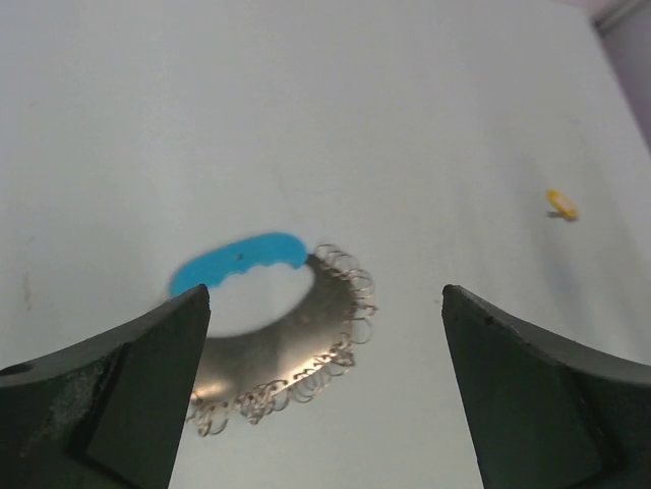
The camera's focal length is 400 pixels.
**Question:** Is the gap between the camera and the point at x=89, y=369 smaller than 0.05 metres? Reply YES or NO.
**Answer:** NO

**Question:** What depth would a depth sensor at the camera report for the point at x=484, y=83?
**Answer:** Roughly 0.534 metres

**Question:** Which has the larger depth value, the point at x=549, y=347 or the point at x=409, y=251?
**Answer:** The point at x=409, y=251

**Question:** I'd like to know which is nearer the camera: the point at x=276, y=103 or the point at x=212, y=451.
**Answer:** The point at x=212, y=451

